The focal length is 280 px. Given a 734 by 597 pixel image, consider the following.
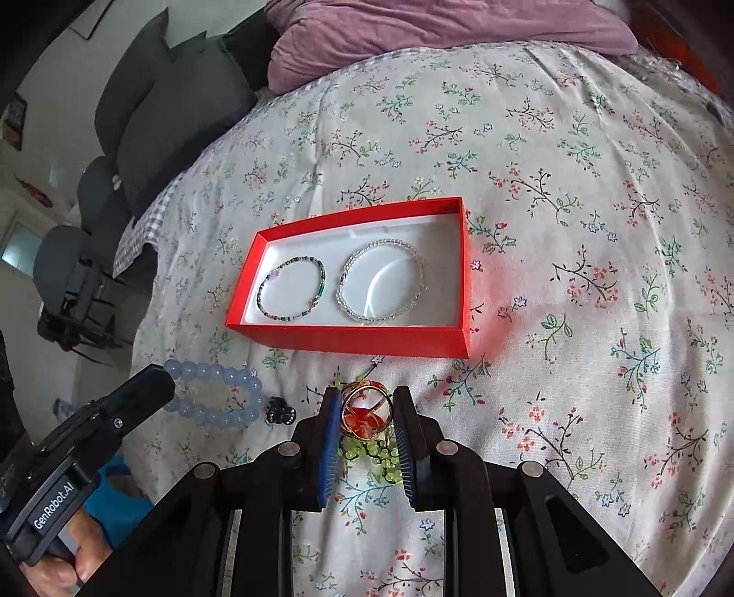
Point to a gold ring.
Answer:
[367, 409]

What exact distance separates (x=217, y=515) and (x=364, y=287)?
164 mm

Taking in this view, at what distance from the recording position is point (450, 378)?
0.182 metres

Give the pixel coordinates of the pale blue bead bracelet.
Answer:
(216, 395)

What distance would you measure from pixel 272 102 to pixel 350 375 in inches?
25.27

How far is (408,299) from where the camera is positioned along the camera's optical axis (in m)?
0.178

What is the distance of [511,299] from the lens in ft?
0.593

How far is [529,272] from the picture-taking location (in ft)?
0.586

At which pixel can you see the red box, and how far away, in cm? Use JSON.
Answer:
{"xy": [349, 340], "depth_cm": 18.2}

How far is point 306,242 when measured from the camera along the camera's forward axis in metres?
0.226

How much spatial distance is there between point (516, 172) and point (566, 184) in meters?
0.048

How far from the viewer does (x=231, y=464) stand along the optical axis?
22.0cm

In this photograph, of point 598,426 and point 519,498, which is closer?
point 519,498

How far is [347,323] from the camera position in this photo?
189 mm

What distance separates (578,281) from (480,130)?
19.0 cm

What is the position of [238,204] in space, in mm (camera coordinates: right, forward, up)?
(-199, 374, 182)

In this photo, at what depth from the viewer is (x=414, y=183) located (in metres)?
0.244

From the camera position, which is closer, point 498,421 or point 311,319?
point 498,421

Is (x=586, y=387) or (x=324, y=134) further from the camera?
(x=324, y=134)

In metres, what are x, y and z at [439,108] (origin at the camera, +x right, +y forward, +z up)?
(0.081, 0.249, 0.247)
